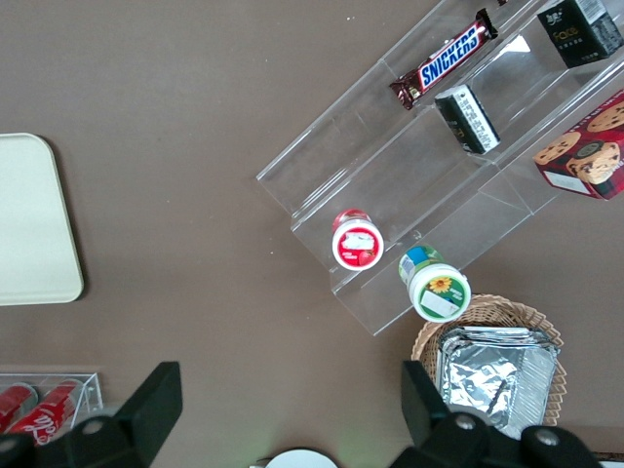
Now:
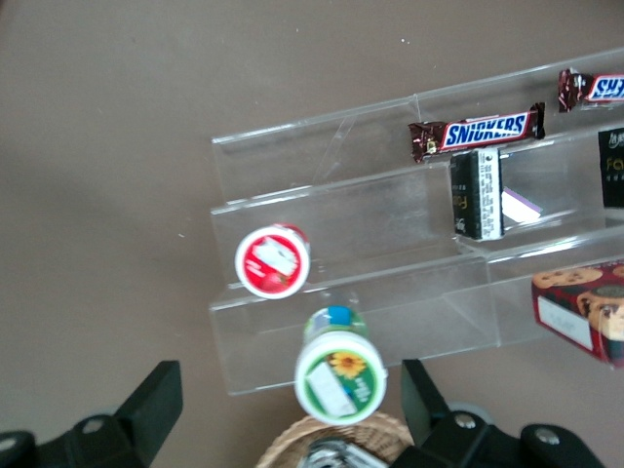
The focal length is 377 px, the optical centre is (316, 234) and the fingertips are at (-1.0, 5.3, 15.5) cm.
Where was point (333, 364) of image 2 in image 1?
[432, 288]
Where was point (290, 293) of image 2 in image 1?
[379, 258]
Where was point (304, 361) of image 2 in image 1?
[414, 295]
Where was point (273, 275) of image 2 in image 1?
[363, 253]
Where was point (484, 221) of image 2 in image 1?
[481, 139]
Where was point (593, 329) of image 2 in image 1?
[584, 182]
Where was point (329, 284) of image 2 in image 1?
[398, 237]
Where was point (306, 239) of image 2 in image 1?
[365, 214]
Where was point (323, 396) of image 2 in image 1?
[435, 308]
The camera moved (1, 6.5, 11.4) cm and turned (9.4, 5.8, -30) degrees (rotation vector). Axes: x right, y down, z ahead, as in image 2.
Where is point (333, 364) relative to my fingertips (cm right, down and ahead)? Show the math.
Same point in image 1: (432, 288)
Lens distortion: small
Corrected for the turn = (432, 288) rotated by (-9.4, -5.8, 30) degrees = (338, 392)
Disparity in y = 392 - 364 = 28 px
Pixels from centre = 392 - 234 = 158 px
Depth = (focal length * move down - pixels from centre * move ahead) / disparity = (377 * 6.5 - 158 * 11.4) / 28 = (2450.5 - 1801.2) / 28 = 649.3 / 28 = 23.2 cm
Right of the camera = (x - centre x) * depth / focal length = (333 - 316) * 23.2 / 377 = 1.0 cm
Down from the camera = (y - centre y) * depth / focal length = (364 - 234) * 23.2 / 377 = 8.0 cm
Offset = (right, down, depth) - fingertips = (1.0, 8.0, 23.2) - (-1.0, 5.3, 15.5) = (2.0, 2.7, 7.7) cm
Between the fingers? no
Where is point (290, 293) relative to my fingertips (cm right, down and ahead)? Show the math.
Same point in image 1: (379, 258)
Lens distortion: small
Corrected for the turn = (379, 258) rotated by (-9.4, -5.8, 30) degrees = (306, 337)
Disparity in y = 337 - 293 = 44 px
Pixels from centre = 337 - 234 = 103 px
Depth = (focal length * move down - pixels from centre * move ahead) / disparity = (377 * 6.5 - 103 * 11.4) / 44 = (2450.5 - 1174.2) / 44 = 1276.3 / 44 = 29.0 cm
Right of the camera = (x - centre x) * depth / focal length = (290 - 316) * 29.0 / 377 = -2.0 cm
Down from the camera = (y - centre y) * depth / focal length = (293 - 234) * 29.0 / 377 = 4.5 cm
Offset = (right, down, depth) - fingertips = (-2.0, 4.5, 29.0) - (-1.0, 5.3, 15.5) = (-1.0, -0.8, 13.5) cm
Between the fingers? no
